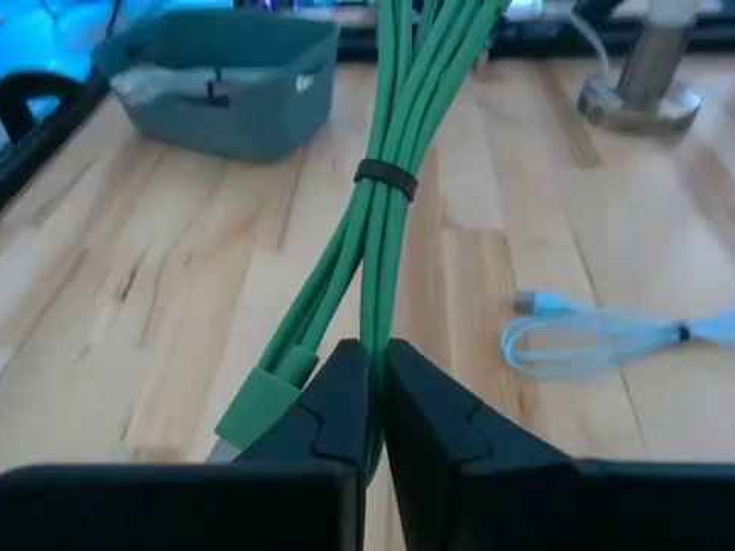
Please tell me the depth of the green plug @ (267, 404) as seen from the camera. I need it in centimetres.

10.2 centimetres.

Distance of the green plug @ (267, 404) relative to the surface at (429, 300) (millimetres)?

216 millimetres.

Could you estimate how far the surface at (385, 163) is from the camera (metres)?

0.106 metres.

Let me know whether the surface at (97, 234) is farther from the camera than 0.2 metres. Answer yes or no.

Yes.

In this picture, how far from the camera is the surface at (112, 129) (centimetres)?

47.9 centimetres.

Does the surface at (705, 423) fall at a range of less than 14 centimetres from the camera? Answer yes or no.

No.

